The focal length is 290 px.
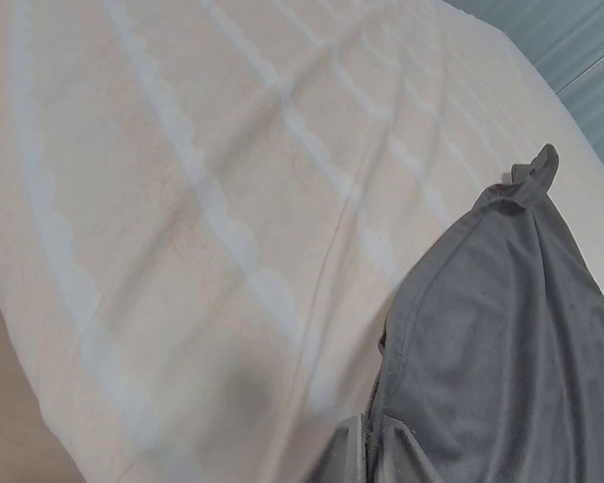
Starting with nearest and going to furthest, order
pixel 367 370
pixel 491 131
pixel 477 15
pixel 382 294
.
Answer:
pixel 367 370 < pixel 382 294 < pixel 491 131 < pixel 477 15

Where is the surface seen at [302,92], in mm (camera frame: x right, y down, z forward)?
(-3, -105, 198)

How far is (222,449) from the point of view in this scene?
10.0 centimetres

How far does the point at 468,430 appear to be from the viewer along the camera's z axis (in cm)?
12.5

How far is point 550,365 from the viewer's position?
16.8 centimetres

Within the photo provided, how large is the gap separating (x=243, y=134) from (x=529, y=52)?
1636 millimetres

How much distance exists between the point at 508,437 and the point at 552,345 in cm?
10.4

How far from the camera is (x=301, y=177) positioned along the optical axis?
16.7 centimetres

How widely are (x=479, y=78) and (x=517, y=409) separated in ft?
1.569

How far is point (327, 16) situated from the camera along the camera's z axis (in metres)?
0.270

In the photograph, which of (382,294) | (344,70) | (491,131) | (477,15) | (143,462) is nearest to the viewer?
(143,462)

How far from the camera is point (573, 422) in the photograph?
150 mm

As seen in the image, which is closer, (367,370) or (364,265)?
(367,370)

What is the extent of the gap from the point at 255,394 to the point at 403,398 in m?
0.068

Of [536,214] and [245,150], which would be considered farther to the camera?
[536,214]

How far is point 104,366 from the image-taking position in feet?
0.335

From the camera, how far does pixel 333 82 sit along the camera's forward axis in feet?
0.710

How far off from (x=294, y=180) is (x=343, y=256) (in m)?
0.051

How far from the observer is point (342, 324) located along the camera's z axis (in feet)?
0.453

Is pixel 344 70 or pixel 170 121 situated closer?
pixel 170 121

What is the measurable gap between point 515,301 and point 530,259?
0.160 ft

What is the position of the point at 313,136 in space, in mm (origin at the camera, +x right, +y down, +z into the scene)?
(6, -67, 184)

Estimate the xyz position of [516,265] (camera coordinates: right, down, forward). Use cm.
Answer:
(17.5, 1.7, 19.9)
